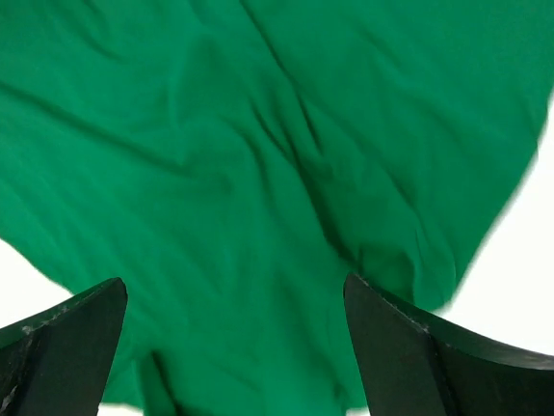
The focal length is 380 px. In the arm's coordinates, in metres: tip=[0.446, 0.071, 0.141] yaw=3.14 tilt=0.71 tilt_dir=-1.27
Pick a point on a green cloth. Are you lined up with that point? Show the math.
Green cloth: pixel (224, 154)
Spot straight below the gripper: (273, 239)
Error right in the picture ≈ -0.037 m
Error up in the picture ≈ 0.050 m
Picture right, in the arm's axes = (cos(yaw), sin(yaw)) = (cos(3.14), sin(3.14)) = (-1.000, 0.002)
Picture up, in the arm's axes = (-sin(yaw), cos(yaw)) = (-0.002, -1.000)
Move = error right × picture right + error up × picture up = -0.037 × (-1.000, 0.002) + 0.050 × (-0.002, -1.000) = (0.037, -0.050) m
New position = tip + move = (0.446, 0.071) + (0.037, -0.050) = (0.483, 0.021) m
Length of the move = √(0.037² + (-0.050)²) = 0.062 m
Lined up (within 0.02 m)? 0.062 ≥ 0.02, so no
